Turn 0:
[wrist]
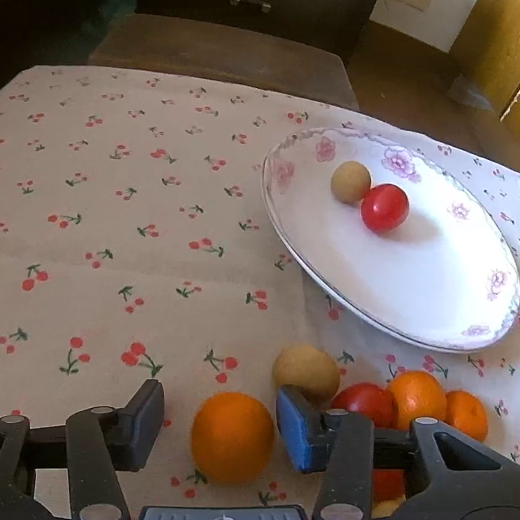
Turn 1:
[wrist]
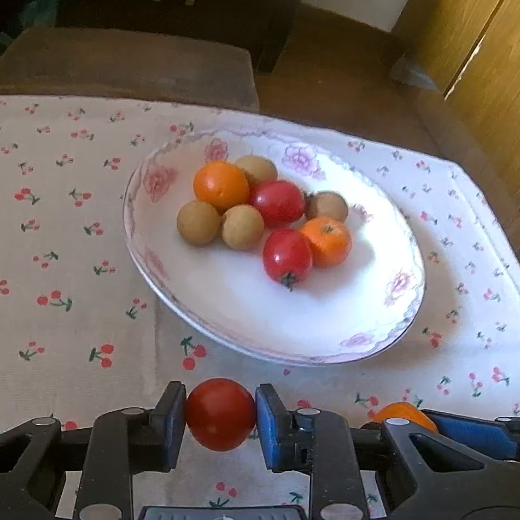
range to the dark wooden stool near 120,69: 34.5 cm
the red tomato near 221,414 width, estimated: 2.7 cm
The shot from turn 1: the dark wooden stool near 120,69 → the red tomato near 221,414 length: 35.0 cm
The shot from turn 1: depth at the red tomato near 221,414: 14.0 cm
